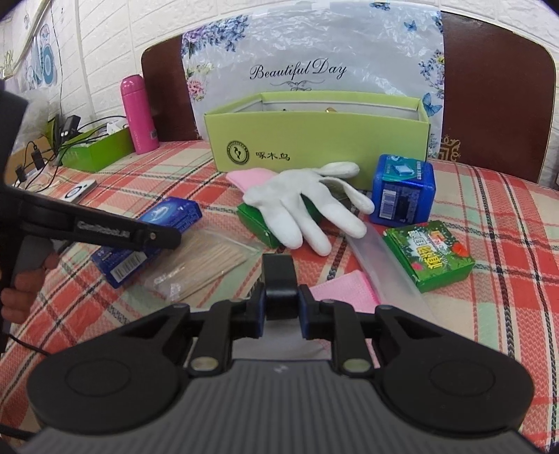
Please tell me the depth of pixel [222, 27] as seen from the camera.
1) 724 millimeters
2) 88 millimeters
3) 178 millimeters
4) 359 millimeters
4) 359 millimeters
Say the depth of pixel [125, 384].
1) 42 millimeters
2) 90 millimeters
1) 42 millimeters
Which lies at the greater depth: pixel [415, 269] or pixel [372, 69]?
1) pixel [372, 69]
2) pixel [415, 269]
1) pixel [372, 69]
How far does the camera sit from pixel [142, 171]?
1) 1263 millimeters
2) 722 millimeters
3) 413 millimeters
3) 413 millimeters
